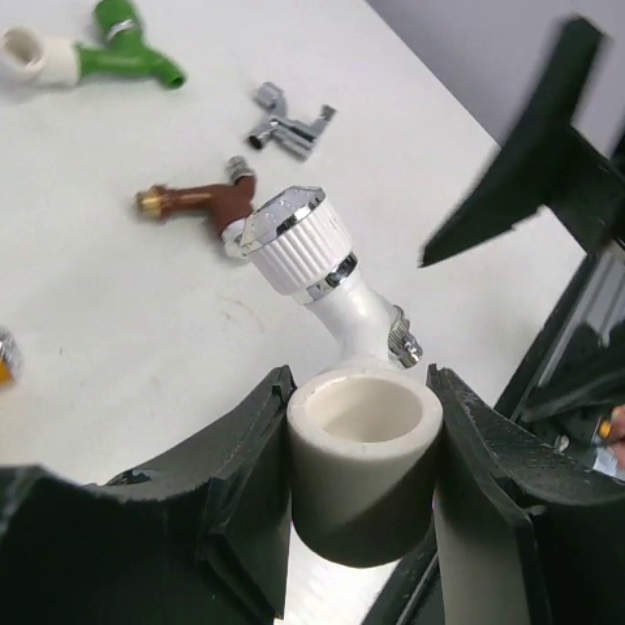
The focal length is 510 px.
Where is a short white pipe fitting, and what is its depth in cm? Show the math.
Pixel: (26, 57)
Edges: (35, 33), (35, 85)
Apparent size = 85 - 33 = 52 px
Physical size ≈ 3.9 cm
Distance from the camera = focal length · physical size / apparent size = 510 · 3.9 / 52 = 38.2 cm
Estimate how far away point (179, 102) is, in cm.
47.9
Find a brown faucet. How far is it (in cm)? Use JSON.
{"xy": [227, 202], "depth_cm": 42.3}
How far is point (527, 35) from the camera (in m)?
0.674
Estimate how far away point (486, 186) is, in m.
0.241
